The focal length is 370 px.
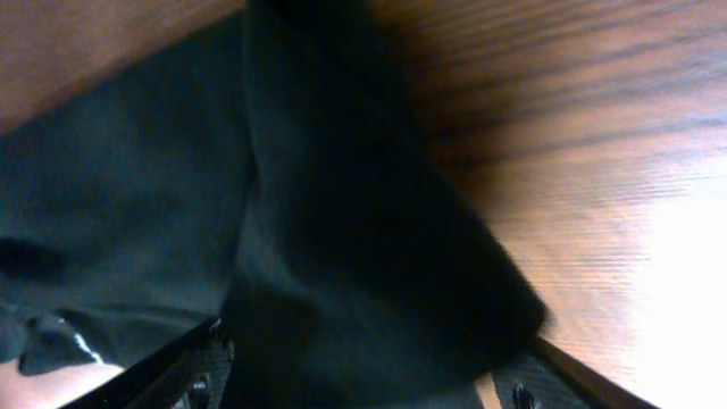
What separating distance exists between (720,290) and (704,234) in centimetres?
1.6

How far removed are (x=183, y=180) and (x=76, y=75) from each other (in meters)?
0.082

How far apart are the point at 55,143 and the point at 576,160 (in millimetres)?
234

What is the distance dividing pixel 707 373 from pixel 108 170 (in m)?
0.239

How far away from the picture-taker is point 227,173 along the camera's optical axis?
0.478ft

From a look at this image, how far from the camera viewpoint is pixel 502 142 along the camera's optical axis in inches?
3.96

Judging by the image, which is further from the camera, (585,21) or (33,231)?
(33,231)

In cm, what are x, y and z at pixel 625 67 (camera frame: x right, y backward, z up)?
(6.0, -8.3, 3.1)

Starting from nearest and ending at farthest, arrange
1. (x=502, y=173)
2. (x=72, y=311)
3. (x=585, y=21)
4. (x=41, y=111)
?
1. (x=585, y=21)
2. (x=502, y=173)
3. (x=41, y=111)
4. (x=72, y=311)

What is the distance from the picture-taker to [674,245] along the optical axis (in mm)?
92

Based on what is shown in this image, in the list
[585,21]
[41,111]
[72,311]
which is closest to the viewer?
[585,21]

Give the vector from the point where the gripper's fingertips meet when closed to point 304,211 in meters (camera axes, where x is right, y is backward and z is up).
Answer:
(-0.016, -0.015, 0.032)

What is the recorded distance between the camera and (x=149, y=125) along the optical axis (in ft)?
0.509

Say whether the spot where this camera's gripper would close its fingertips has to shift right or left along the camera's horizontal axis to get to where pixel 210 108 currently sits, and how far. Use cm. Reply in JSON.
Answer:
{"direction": "left", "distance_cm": 5.6}

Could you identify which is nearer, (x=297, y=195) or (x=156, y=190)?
(x=297, y=195)

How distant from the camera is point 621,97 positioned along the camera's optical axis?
0.279ft

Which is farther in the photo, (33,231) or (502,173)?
(33,231)

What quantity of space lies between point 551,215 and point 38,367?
401 mm

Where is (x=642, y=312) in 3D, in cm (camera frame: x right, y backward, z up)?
(7.9, -10.2, -3.1)

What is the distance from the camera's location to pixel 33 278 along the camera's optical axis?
0.233m

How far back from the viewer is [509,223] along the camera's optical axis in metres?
0.109

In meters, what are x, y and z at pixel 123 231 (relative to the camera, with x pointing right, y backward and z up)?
(-0.123, -0.189, -0.014)

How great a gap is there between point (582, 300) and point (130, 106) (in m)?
0.186

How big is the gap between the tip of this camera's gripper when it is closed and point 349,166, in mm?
47

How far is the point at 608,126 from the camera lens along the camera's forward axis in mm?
89

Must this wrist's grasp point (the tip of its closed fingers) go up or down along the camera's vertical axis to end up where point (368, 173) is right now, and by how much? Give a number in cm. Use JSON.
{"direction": "up", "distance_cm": 4.4}

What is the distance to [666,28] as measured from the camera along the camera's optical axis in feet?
0.253
